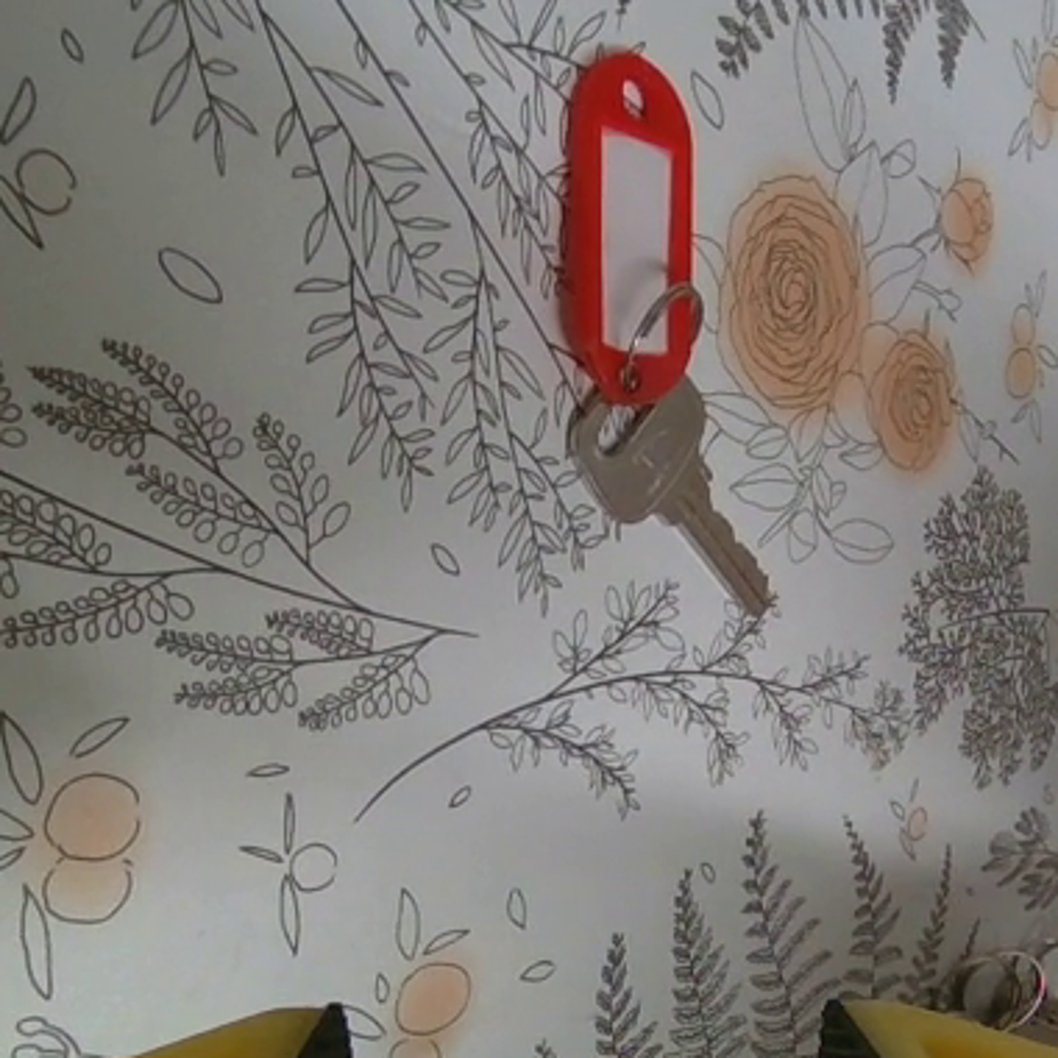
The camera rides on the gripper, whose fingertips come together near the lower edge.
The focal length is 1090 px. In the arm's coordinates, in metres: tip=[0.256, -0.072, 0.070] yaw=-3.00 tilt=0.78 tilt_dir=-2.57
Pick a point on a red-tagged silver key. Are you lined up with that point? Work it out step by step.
Red-tagged silver key: at (633, 212)
Spot straight below the gripper: (276, 879)
Error right in the picture ≈ 0.058 m
Error up in the picture ≈ 0.088 m
Picture right, in the arm's axes = (cos(yaw), sin(yaw)) = (cos(-3.00), sin(-3.00)) = (-0.990, -0.141)
Picture up, in the arm's axes = (-sin(yaw), cos(yaw)) = (0.141, -0.990)
Move = error right × picture right + error up × picture up = 0.058 × (-0.990, -0.141) + 0.088 × (0.141, -0.990) = (-0.045, -0.095) m
New position = tip + move = (0.256, -0.072) + (-0.045, -0.095) = (0.211, -0.167) m
Distance to move = √((-0.045)² + (-0.095)²) = 0.105 m
Lined up (within 0.02 m)? 0.105 ≥ 0.02, so no
